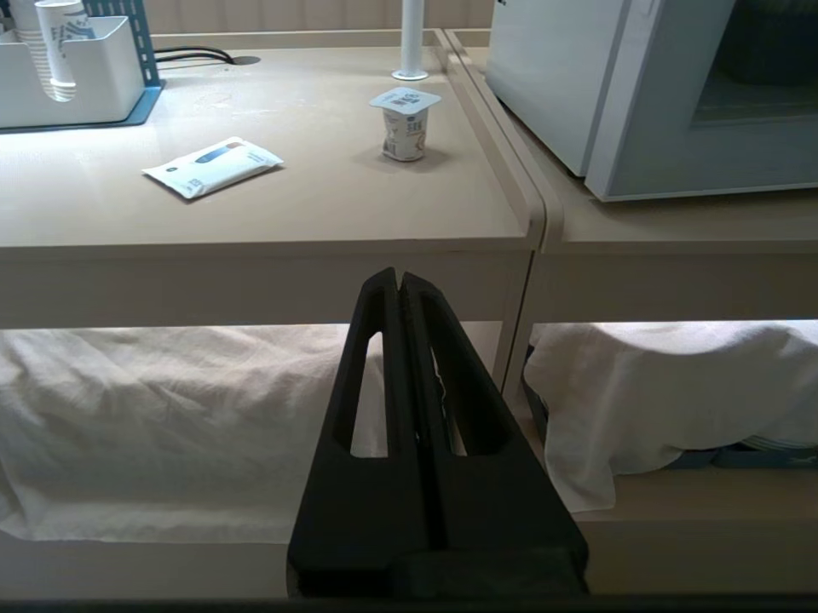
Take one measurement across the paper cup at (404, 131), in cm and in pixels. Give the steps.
Real size ≈ 4.9 cm
Edges: (404, 161), (405, 115)
Apparent size = sqrt((405 - 404)^2 + (161 - 115)^2) = 46 px
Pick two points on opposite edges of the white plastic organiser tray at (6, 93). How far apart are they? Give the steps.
Real size ≈ 9.9 cm
Edges: (0, 43), (11, 126)
Apparent size = sqrt((11 - 0)^2 + (126 - 43)^2) = 84 px
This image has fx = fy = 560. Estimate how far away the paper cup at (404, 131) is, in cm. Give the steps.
Depth = focal length * real size / apparent size = 560 * 4.9 / 46 = 59.7 cm
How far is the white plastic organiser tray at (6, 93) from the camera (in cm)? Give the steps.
Depth = focal length * real size / apparent size = 560 * 9.9 / 84 = 66.0 cm
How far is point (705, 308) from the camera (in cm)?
53.8
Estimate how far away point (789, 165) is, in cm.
51.5
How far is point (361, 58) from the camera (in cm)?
95.7
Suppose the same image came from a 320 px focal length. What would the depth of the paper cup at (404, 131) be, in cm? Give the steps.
Depth = focal length * real size / apparent size = 320 * 4.9 / 46 = 34.1 cm
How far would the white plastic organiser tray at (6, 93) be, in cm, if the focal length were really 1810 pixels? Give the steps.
Depth = focal length * real size / apparent size = 1810 * 9.9 / 84 = 213.3 cm
